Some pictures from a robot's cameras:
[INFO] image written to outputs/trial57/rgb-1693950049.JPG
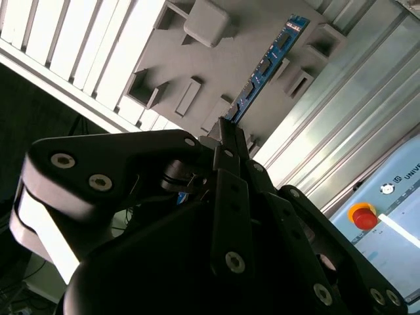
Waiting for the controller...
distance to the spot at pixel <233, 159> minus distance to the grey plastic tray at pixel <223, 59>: -0.215 m.
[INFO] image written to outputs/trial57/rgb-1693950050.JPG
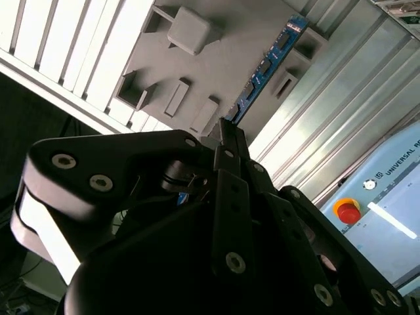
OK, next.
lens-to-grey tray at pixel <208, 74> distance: 0.349 m.
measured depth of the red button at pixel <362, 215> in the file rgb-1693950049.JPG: 0.348 m.
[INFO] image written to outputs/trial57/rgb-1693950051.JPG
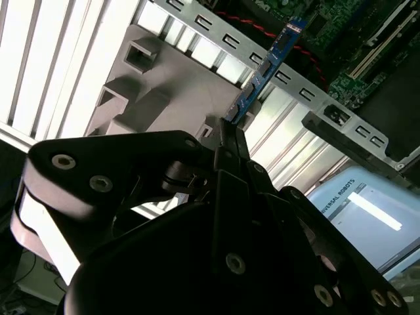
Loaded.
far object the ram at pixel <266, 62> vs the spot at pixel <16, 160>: The spot at pixel <16, 160>.
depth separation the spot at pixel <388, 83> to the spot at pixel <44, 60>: 0.058 m.
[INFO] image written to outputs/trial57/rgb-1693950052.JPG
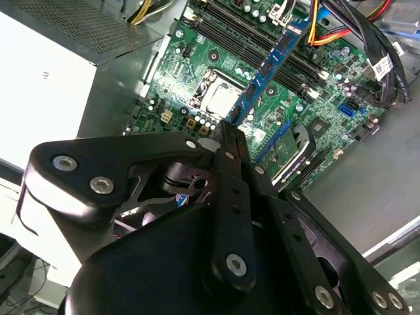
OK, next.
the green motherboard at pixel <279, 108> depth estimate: 0.301 m.
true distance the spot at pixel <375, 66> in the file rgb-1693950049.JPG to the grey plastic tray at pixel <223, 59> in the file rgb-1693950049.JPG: 0.188 m.
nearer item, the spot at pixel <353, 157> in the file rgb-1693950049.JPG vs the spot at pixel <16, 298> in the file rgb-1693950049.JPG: The spot at pixel <353, 157> in the file rgb-1693950049.JPG.
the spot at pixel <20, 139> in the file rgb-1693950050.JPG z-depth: 1.409 m.
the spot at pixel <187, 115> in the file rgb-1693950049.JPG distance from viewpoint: 0.374 m.
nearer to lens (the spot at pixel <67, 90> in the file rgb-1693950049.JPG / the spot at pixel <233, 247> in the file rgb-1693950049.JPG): The spot at pixel <233, 247> in the file rgb-1693950049.JPG.
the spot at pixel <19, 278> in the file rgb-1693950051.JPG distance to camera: 1.888 m.
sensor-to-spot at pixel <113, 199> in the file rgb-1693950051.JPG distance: 0.071 m.
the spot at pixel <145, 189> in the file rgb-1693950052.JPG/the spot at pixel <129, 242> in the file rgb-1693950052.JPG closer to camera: The spot at pixel <129, 242> in the file rgb-1693950052.JPG.
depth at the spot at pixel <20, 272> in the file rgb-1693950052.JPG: 1.943 m.
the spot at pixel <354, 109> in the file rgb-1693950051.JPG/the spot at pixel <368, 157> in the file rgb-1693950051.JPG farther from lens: The spot at pixel <354, 109> in the file rgb-1693950051.JPG.
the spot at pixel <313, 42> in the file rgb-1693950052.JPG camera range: 0.237 m.
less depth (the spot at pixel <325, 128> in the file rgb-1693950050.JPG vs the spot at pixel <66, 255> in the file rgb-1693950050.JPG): The spot at pixel <66, 255> in the file rgb-1693950050.JPG.
